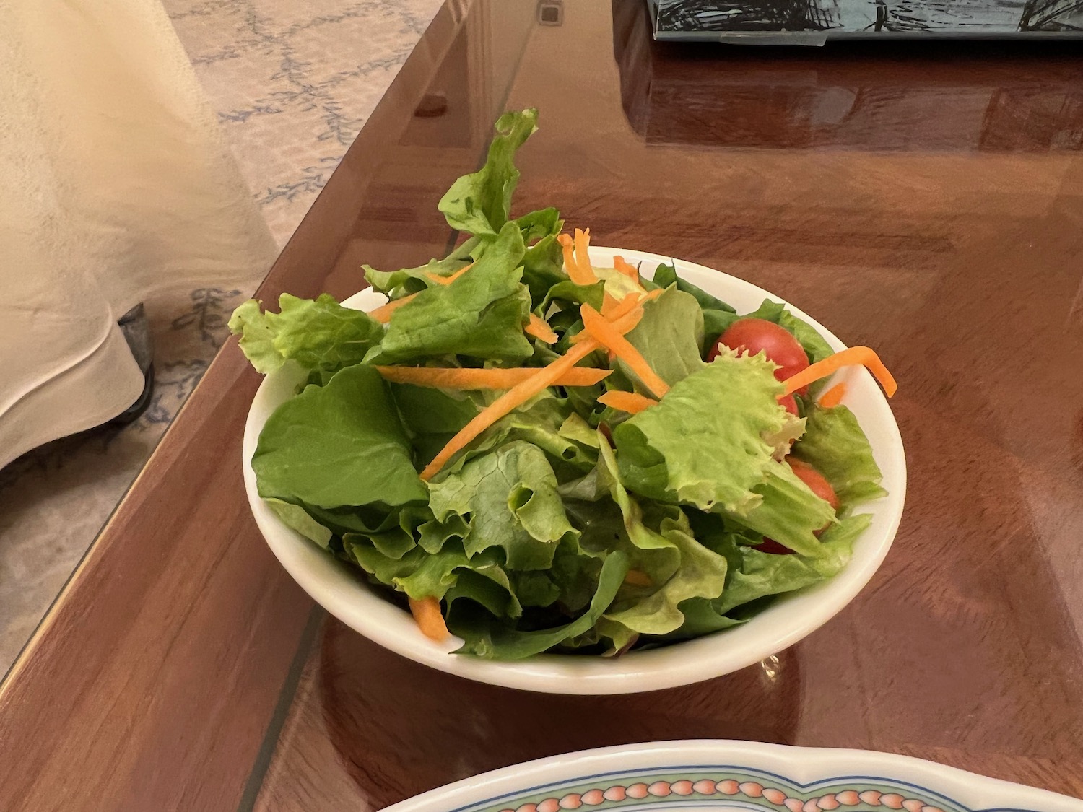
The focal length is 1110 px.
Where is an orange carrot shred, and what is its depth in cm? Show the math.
Pixel: (486, 377)
Opposite edges: (376, 370), (606, 377)
Size in the image = √((606 − 376)² + (377 − 370)²) = 230 px
True size ≈ 5.7 cm
Depth = focal length × true size ÷ size in the image = 1110 × 5.7 ÷ 230 = 27.5 cm
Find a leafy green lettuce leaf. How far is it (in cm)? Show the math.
Pixel: (536, 640)
Opposite edges: (460, 649), (623, 582)
Size in the image = √((623 − 460)² + (649 − 582)²) = 176 px
True size ≈ 3.9 cm
Depth = focal length × true size ÷ size in the image = 1110 × 3.9 ÷ 176 = 24.6 cm
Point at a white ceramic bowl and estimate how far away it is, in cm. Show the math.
Pixel: (628, 665)
Opposite edges: (298, 578), (894, 524)
Size in the image = √((894 − 298)² + (578 − 524)²) = 598 px
True size ≈ 13.5 cm
Depth = focal length × true size ÷ size in the image = 1110 × 13.5 ÷ 598 = 25.1 cm
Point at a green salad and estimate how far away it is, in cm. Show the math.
Pixel: (560, 439)
Opposite edges: (246, 353), (879, 494)
Size in the image = √((879 − 246)² + (494 − 353)²) = 649 px
True size ≈ 15.5 cm
Depth = focal length × true size ÷ size in the image = 1110 × 15.5 ÷ 649 = 26.5 cm
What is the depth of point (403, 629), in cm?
24.6
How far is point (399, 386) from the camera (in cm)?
27.9
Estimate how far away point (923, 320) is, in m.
0.387
